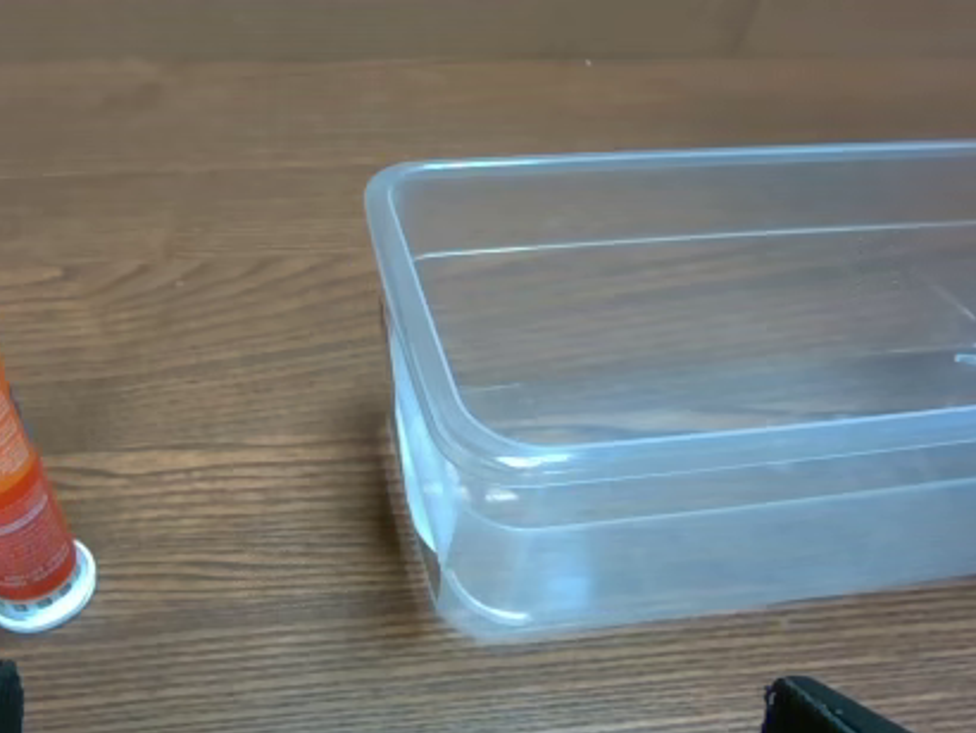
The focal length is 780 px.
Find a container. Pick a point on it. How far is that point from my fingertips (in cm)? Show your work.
Where the fingertips would meet: pixel (382, 704), depth ≈ 9.5 cm
Container: pixel (748, 403), depth ≈ 32.5 cm
Ahead = object depth − fingertip depth = 32.5 − 9.5 = 23.0 cm
Right of the fingertips ≈ 15.2 cm
Down from the fingertips ≈ -4.6 cm
Straight-line distance = √(ahead² + right² + down²) = √(23.0² + 15.2² + (-4.6)²) = 27.9 cm
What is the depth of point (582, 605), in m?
0.237
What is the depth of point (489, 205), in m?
0.257
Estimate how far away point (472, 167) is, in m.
0.246
